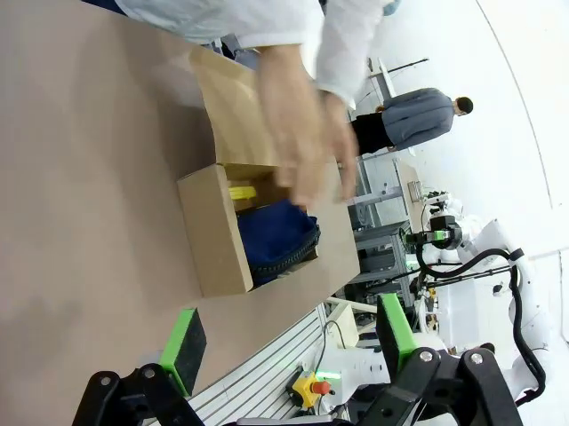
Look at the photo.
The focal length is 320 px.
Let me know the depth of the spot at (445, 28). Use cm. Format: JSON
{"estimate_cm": 343.6}
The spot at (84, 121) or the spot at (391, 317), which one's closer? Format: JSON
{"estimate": "spot at (391, 317)"}
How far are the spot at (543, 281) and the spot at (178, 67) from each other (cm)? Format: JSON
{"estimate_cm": 443.9}
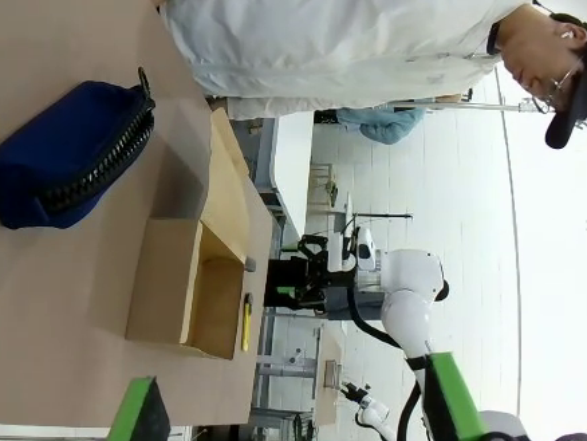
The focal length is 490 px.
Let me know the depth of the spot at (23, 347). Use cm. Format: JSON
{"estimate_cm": 43.1}
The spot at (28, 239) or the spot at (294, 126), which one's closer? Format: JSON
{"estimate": "spot at (28, 239)"}
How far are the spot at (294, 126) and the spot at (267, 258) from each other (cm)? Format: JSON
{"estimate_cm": 53.3}
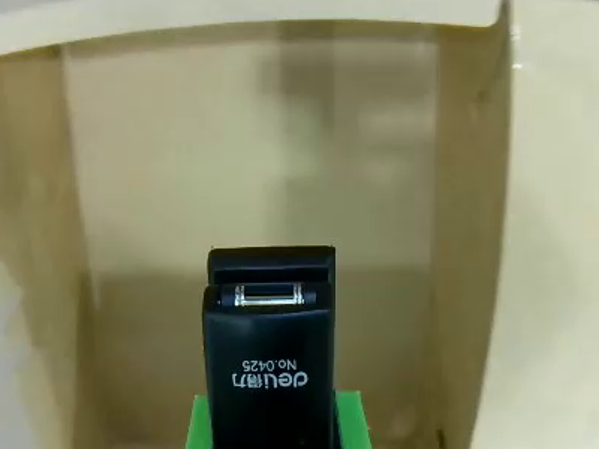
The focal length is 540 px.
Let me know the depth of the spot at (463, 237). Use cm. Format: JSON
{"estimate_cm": 21.9}
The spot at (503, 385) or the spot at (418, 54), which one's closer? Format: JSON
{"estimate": "spot at (503, 385)"}
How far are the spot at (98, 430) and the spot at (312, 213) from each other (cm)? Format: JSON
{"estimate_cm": 16.5}
